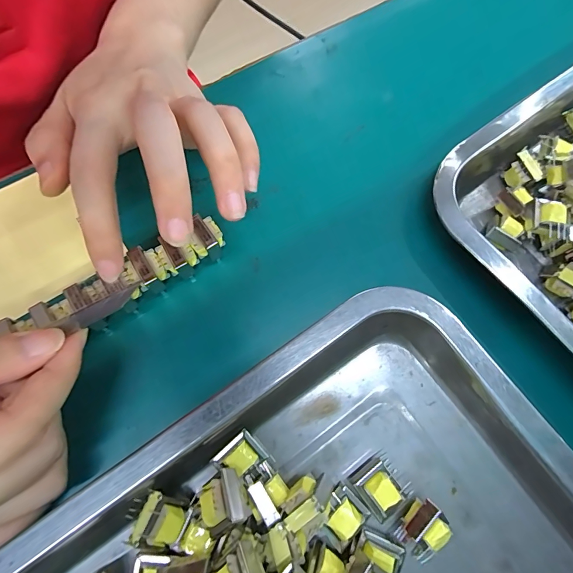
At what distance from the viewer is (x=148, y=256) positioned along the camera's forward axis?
180mm

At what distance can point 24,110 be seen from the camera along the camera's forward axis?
0.240 meters

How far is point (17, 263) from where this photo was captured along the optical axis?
7.63 inches

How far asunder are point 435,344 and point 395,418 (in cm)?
4.1

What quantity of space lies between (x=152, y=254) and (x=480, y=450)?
18.6 centimetres

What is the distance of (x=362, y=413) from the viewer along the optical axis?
17.6 centimetres

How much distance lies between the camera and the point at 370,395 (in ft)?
0.588

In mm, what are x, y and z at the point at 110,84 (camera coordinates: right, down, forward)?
(-84, -96, 174)

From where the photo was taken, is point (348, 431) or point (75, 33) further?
point (75, 33)

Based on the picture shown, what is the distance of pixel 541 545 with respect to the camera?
0.522ft

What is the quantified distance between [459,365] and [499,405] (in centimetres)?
2.4

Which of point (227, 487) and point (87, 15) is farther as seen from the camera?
point (87, 15)

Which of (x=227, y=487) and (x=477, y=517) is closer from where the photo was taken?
(x=227, y=487)

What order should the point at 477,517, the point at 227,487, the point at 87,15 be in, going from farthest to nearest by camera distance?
the point at 87,15, the point at 477,517, the point at 227,487

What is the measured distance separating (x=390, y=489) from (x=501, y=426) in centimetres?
6.0

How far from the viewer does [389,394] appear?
18.0cm

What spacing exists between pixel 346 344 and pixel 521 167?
146 mm

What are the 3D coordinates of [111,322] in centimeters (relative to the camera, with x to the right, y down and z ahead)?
(-9.1, 1.9, 18.8)

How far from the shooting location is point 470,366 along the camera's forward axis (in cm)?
16.7

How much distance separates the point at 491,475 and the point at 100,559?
179 mm

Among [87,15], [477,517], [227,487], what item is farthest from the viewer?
[87,15]

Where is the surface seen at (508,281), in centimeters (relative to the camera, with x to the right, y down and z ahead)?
(11.2, -0.3, 18.0)

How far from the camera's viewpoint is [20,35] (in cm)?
21.0
